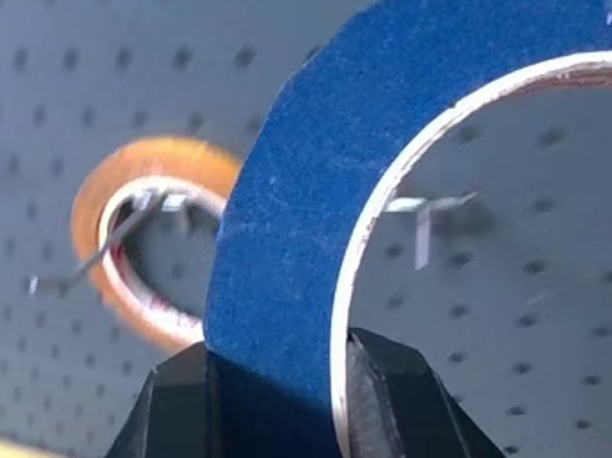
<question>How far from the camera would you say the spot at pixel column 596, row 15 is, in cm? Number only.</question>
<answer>10.4</answer>
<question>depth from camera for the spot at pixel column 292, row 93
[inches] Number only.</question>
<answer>4.1</answer>
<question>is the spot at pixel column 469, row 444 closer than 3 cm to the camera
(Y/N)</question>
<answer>N</answer>
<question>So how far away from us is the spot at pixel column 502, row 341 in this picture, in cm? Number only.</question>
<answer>27.7</answer>
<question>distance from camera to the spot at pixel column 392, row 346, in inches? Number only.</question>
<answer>3.8</answer>
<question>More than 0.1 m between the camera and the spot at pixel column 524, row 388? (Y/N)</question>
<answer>Y</answer>
